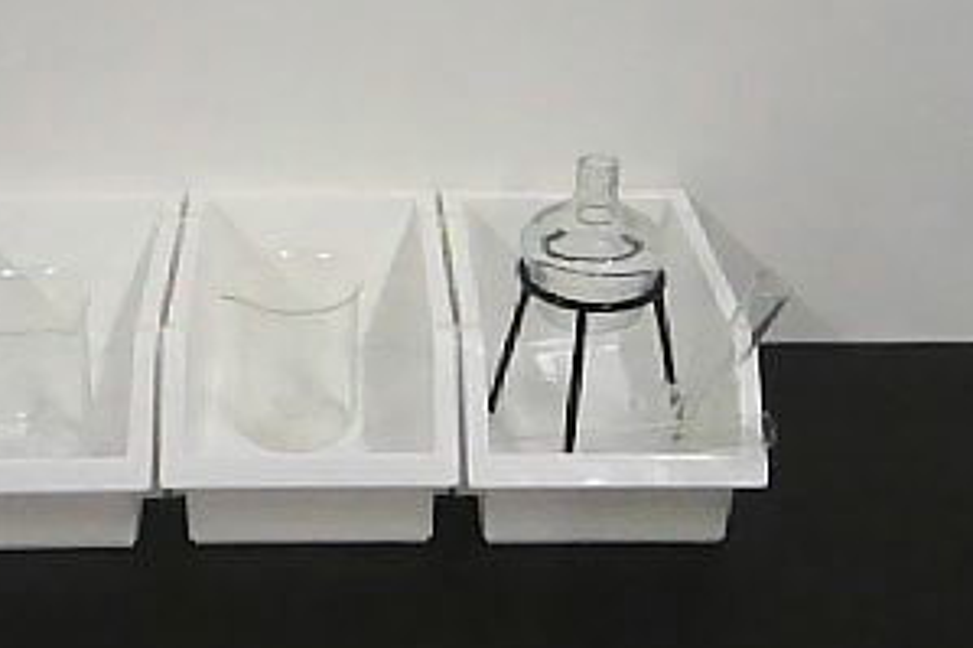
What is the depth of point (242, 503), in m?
0.840
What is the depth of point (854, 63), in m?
0.977
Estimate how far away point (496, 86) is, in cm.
97.8
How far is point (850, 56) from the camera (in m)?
0.974
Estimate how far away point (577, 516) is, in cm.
84.7
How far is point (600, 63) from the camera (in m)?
0.972
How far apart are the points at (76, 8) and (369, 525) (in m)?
0.352
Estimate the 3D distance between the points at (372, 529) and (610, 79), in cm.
31.4
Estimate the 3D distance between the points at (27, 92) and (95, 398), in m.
0.190
